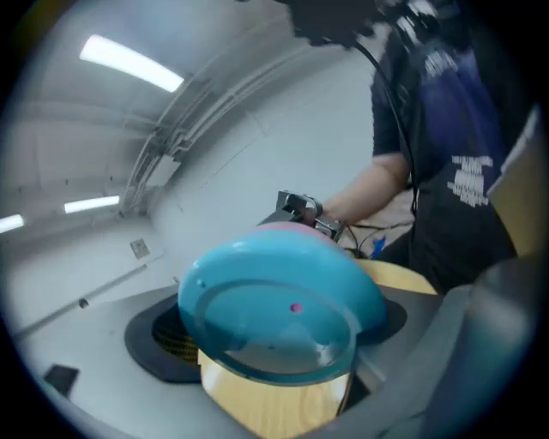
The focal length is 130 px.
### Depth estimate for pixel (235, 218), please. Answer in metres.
3.154 m

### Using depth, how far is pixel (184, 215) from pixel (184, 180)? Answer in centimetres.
109.0 cm

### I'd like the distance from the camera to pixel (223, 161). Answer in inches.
115.8 in

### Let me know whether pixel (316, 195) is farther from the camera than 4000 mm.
No

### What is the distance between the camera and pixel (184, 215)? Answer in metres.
3.597 m

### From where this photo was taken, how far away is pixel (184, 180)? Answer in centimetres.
335.3 cm

